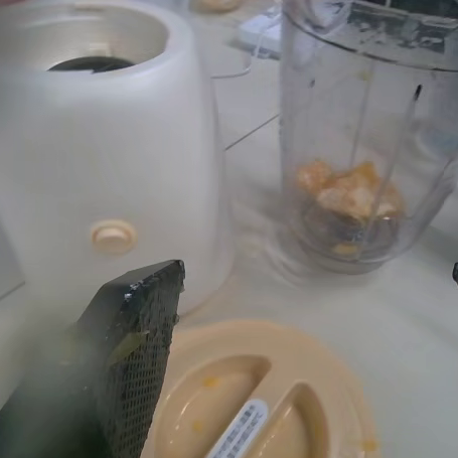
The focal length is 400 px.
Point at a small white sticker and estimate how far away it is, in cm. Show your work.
Position in the image: (237, 438)
Edge pixels: (226, 431), (247, 446)
Size in pixels = √((247 - 226)² + (446 - 431)²) = 26 px
Actual size ≈ 1.1 cm
Depth = focal length · actual size / size in pixels = 400 · 1.1 / 26 = 16.9 cm
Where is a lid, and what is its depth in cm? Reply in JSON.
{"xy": [259, 405], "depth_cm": 18.5}
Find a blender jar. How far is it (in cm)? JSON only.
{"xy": [391, 62], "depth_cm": 15.2}
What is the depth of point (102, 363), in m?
0.058
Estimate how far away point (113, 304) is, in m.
0.066
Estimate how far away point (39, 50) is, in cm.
18.7
